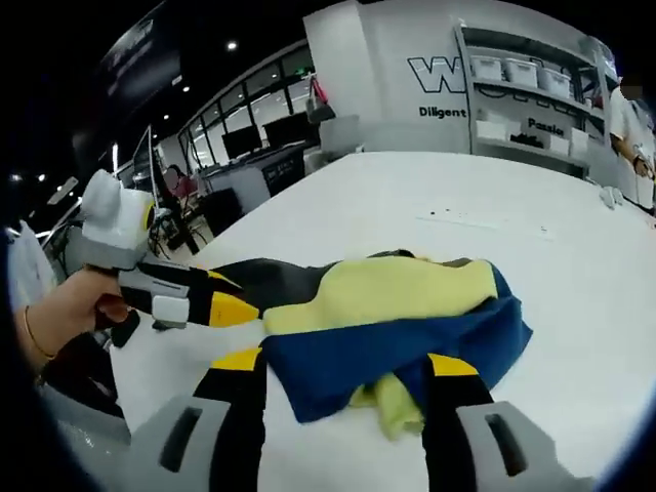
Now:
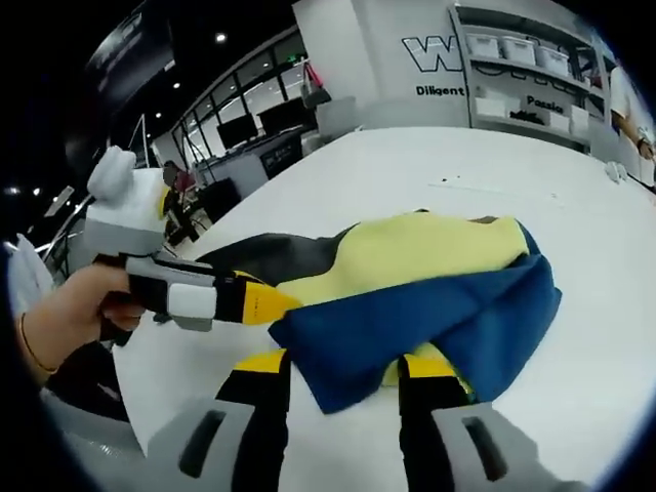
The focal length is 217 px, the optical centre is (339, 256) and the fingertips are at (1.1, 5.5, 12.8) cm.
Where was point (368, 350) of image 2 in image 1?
[339, 376]
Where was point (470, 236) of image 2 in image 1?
[441, 280]
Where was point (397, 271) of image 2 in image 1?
[371, 309]
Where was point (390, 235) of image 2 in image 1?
[368, 275]
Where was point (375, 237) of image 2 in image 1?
[355, 276]
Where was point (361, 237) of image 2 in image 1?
[342, 274]
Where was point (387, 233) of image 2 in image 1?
[366, 273]
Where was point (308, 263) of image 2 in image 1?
[294, 291]
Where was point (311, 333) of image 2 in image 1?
[291, 358]
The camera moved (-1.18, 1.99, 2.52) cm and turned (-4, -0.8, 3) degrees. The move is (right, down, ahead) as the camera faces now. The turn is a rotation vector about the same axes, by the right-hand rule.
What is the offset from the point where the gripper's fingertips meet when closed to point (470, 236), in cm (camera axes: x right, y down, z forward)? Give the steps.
Same point in image 1: (441, 280)
Lens distortion: too large to triangulate
Estimated depth ≈ 13.7 cm
Right of the camera ≈ 9.6 cm
Down from the camera ≈ -1.5 cm
Offset = (right, down, depth) - fingertips = (9.6, -1.5, 13.7) - (1.1, 5.5, 12.8) = (8.5, -7.0, 0.9) cm
Between the fingers? no
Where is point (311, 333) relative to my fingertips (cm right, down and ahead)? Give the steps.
Same point in image 1: (291, 358)
Lens distortion: too large to triangulate
Estimated depth ≈ 13.5 cm
Right of the camera ≈ -1.9 cm
Down from the camera ≈ 5.1 cm
Offset = (right, down, depth) - fingertips = (-1.9, 5.1, 13.5) - (1.1, 5.5, 12.8) = (-3.0, -0.4, 0.7) cm
Between the fingers? maybe
